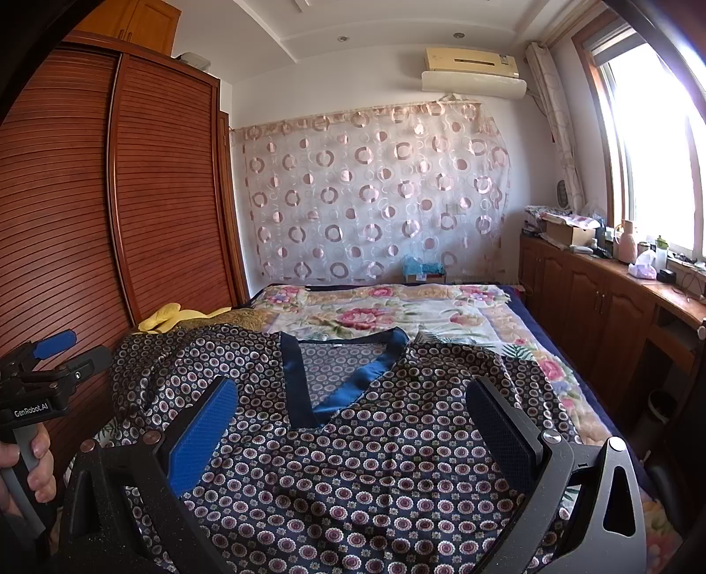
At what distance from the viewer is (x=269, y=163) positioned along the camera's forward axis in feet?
6.550

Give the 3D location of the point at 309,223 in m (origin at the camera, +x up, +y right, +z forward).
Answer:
(0.652, -0.331, 2.128)

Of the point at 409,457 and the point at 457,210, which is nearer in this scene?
the point at 409,457

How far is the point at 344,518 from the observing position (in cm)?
18.3

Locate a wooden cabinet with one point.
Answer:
[596, 300]

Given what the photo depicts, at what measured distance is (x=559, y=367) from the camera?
2.234 ft

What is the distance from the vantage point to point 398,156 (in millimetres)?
1842

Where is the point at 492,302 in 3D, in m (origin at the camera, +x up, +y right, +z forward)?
(0.012, 0.700, 1.242)

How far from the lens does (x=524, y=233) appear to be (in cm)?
181.5

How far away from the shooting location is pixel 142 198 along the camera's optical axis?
752 millimetres

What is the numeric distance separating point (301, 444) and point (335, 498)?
0.084m

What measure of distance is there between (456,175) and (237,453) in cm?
213.4

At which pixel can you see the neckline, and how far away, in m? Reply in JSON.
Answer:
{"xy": [349, 389], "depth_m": 0.365}

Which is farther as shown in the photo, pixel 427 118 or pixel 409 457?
pixel 427 118

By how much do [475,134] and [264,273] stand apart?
210.4cm

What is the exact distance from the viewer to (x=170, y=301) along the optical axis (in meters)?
0.940

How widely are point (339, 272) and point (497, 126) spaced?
1.787m

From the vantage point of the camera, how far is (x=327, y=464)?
24.6 cm

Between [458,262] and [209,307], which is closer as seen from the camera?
[209,307]
